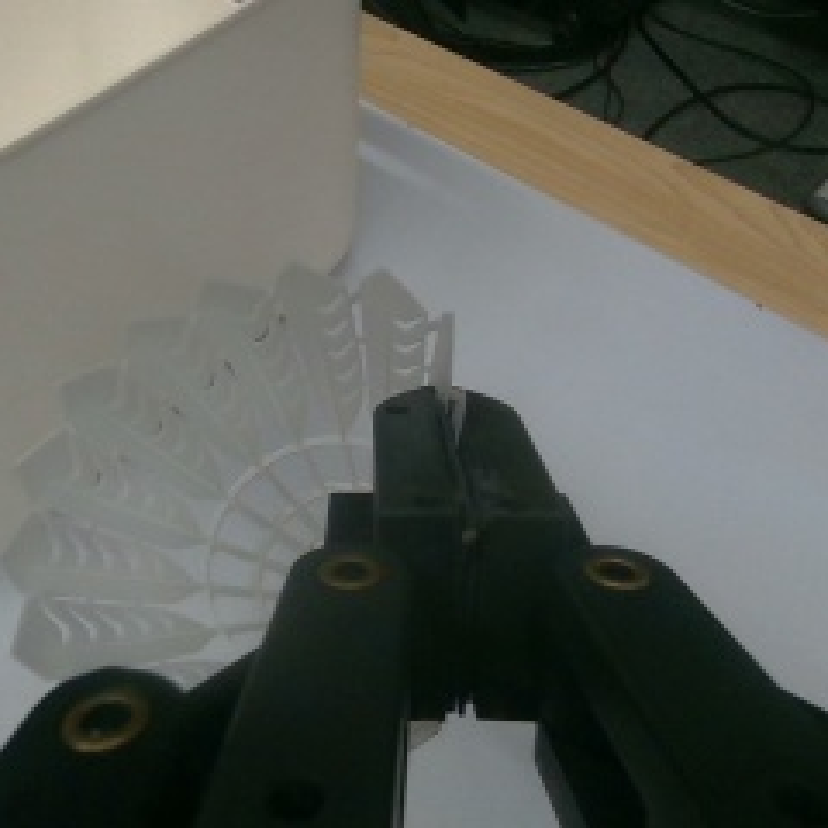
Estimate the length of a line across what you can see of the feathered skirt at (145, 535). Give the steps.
Real span: about 10.0 cm
Endpoints: (41, 674), (336, 282)
Apparent span = sqrt((336 - 41)^2 + (674 - 282)^2) = 491 px
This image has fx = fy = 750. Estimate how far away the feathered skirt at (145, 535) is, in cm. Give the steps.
Depth = focal length * real span / apparent span = 750 * 10.0 / 491 = 15.3 cm
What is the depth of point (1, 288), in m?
0.190
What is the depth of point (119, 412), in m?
0.162
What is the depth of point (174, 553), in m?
0.161
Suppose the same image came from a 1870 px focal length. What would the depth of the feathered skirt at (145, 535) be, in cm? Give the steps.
Depth = focal length * real span / apparent span = 1870 * 10.0 / 491 = 38.1 cm
